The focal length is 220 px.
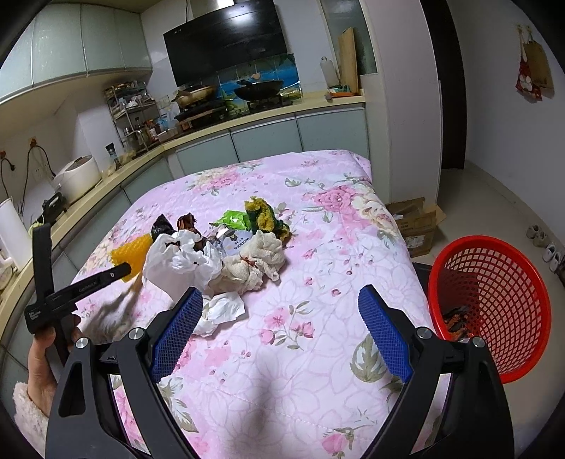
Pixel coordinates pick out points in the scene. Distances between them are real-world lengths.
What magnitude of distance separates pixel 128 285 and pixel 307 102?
1.16 m

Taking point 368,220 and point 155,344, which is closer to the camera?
point 155,344

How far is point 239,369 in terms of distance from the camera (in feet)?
0.51

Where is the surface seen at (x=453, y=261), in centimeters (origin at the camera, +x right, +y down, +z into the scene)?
(23.3, 3.9, 22.2)

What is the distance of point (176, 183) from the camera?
1.887 ft

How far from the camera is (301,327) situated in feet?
0.58

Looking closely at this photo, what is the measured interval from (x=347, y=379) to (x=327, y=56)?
178.4 cm

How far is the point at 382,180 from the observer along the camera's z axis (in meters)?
1.03

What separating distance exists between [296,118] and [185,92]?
2.226 ft

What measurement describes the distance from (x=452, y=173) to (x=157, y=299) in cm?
236.7

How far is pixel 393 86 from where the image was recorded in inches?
26.17

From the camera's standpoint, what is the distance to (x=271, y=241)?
230 millimetres

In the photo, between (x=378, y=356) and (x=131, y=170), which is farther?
(x=131, y=170)

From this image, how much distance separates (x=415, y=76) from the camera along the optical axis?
611 millimetres

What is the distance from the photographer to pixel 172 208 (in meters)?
0.46

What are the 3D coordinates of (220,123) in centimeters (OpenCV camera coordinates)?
(-33.3, -60.1, 106.2)

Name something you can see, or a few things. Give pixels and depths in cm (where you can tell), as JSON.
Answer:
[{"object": "small tissue wad", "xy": [221, 311], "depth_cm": 19.8}, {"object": "green wrapper", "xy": [233, 219], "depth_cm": 31.1}, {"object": "cream rag", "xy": [254, 261], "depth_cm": 22.5}, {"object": "yellow-green sponge", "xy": [263, 214], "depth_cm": 25.4}, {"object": "red mesh basket", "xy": [494, 300]}]

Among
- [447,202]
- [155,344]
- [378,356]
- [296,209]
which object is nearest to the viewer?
[155,344]
